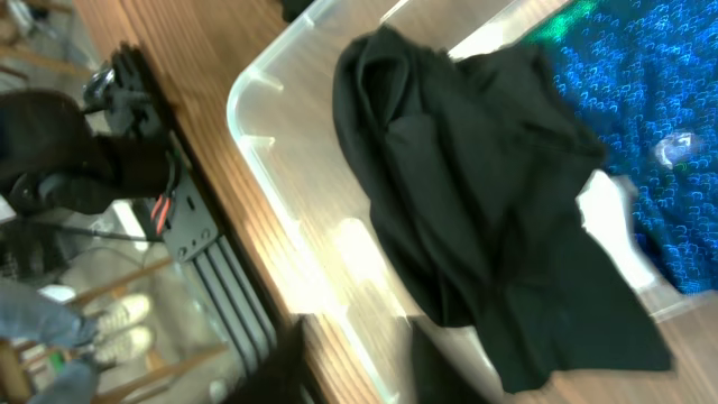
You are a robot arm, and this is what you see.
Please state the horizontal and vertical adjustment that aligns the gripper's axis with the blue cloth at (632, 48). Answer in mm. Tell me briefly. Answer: The gripper should go 162 mm right and 64 mm up.
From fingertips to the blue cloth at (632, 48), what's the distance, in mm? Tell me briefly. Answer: That's about 236 mm.
